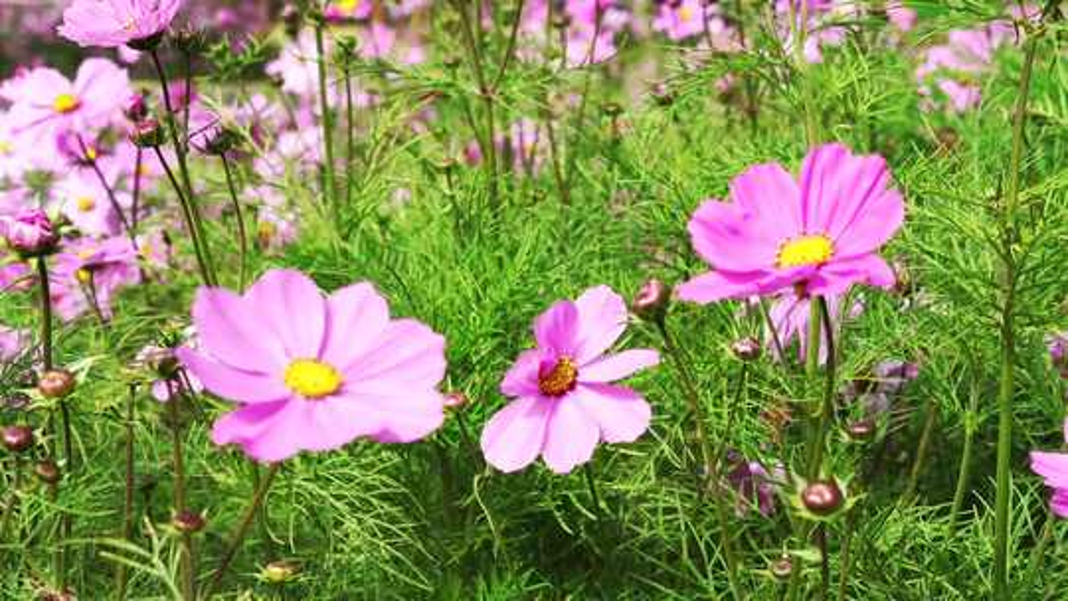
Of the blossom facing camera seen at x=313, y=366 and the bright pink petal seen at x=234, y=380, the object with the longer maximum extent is the blossom facing camera.
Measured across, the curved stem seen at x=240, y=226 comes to 0.2cm.
